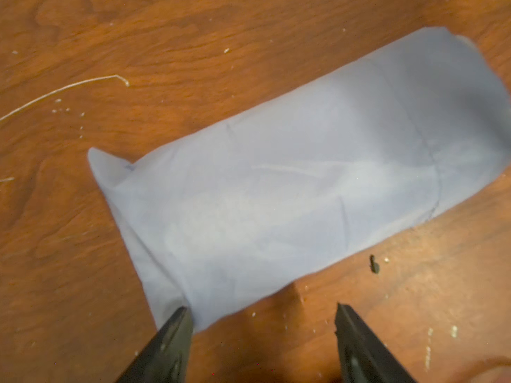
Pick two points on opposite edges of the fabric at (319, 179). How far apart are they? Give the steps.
Actual size ≈ 8.2 cm
Edges: (284, 94), (351, 254)
Apparent size = √((351 − 284)² + (254 − 94)²) = 173 px
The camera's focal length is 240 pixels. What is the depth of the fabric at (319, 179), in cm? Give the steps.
Depth = focal length × actual size / apparent size = 240 × 8.2 / 173 = 11.4 cm
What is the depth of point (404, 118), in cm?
11.2
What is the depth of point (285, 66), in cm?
13.1
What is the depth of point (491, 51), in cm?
12.7
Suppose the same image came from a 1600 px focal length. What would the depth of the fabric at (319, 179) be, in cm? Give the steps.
Depth = focal length × actual size / apparent size = 1600 × 8.2 / 173 = 75.8 cm
